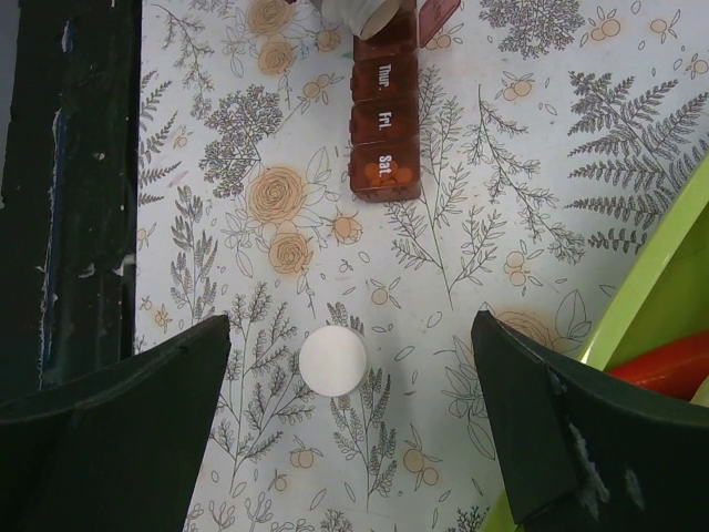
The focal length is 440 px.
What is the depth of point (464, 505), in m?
0.21
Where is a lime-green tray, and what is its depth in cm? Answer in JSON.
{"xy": [665, 288], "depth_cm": 20.6}
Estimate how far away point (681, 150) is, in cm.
22.5
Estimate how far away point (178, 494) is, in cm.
10.8
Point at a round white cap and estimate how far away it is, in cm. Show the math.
Position in the image: (334, 359)
Edge pixels: (334, 325), (334, 397)
Size in the image = 397 - 325 = 72 px
Physical size: about 3.8 cm
Distance = focal length * physical size / size in the image = 440 * 3.8 / 72 = 23.2 cm
